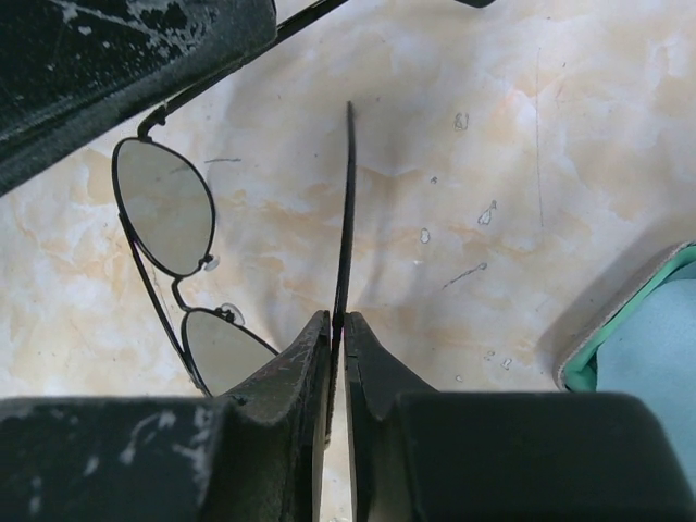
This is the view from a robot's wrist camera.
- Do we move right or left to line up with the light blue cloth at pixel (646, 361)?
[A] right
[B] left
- A
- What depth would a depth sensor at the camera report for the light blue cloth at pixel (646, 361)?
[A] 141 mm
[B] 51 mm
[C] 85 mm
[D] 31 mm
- A
